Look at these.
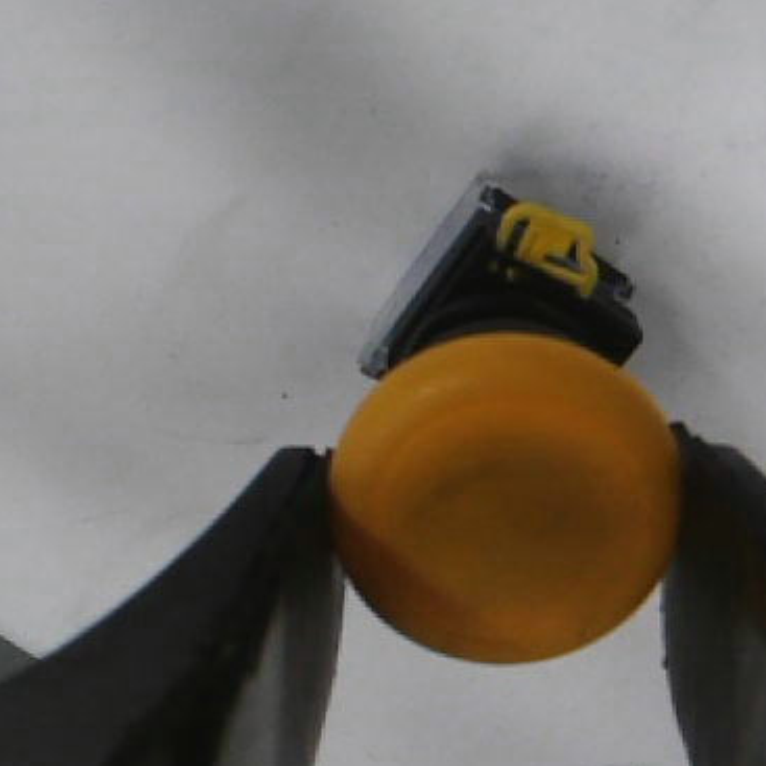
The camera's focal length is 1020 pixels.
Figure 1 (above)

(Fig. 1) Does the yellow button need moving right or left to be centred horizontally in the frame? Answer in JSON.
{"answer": "left"}

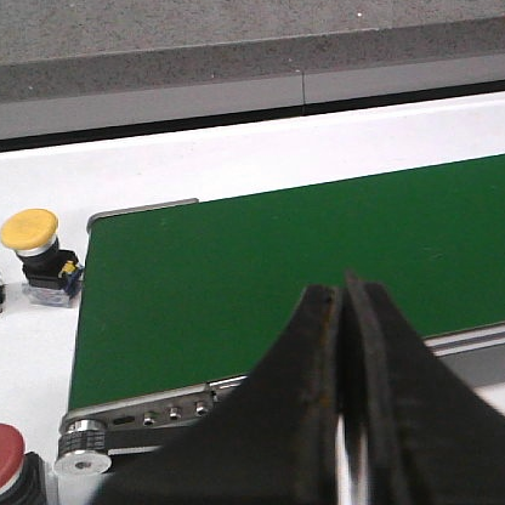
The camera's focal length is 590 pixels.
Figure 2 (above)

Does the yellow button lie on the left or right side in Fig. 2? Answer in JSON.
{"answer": "left"}

